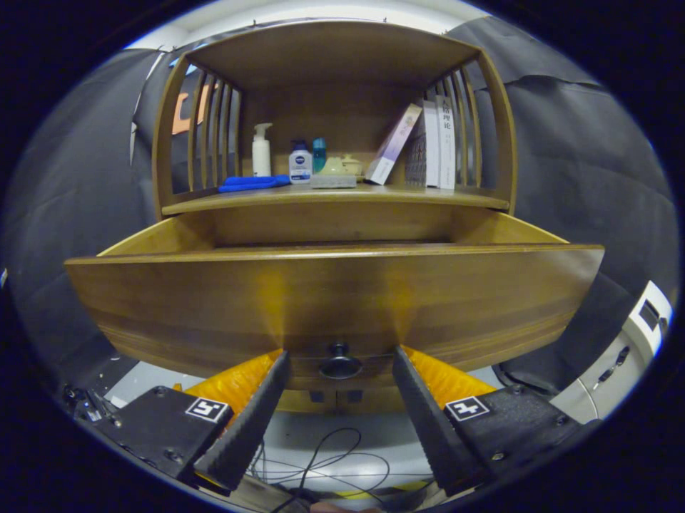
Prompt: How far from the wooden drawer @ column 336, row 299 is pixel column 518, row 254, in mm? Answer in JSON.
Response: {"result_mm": 120}

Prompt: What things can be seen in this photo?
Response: A wooden cabinet with an open drawer, bottles, a folded blue item, books or boxes, black cables and two gripper fingers are in view.

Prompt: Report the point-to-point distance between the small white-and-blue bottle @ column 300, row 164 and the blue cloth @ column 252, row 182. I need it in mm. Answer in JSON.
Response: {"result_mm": 155}

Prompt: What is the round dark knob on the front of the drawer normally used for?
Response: It is normally used for pulling the drawer open and pushing it closed.

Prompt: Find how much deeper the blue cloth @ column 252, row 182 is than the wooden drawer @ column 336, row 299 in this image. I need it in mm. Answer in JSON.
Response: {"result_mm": 343}

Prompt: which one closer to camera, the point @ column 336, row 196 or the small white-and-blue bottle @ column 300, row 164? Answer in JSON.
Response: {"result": "point @ column 336, row 196"}

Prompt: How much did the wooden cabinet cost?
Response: Can't tell from the photo.

